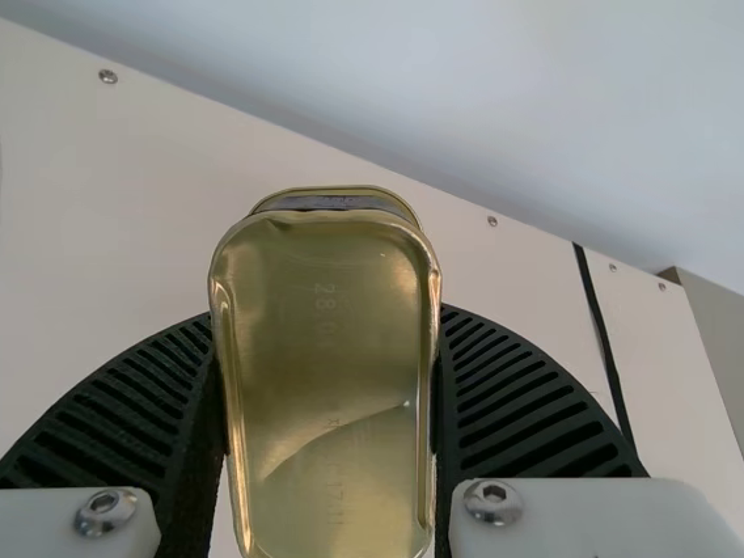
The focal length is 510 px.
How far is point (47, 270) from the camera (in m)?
0.342
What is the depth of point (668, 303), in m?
0.878
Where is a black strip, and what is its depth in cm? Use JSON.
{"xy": [612, 372], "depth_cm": 68.7}
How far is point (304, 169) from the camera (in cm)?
51.4
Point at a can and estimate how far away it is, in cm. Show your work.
Pixel: (326, 278)
Opposite edges: (224, 388), (430, 381)
Apparent span = √((430 − 224)² + (388 − 381)²) = 206 px
Physical span ≈ 4.4 cm
Depth = focal length × physical span / apparent span = 510 × 4.4 / 206 = 10.9 cm
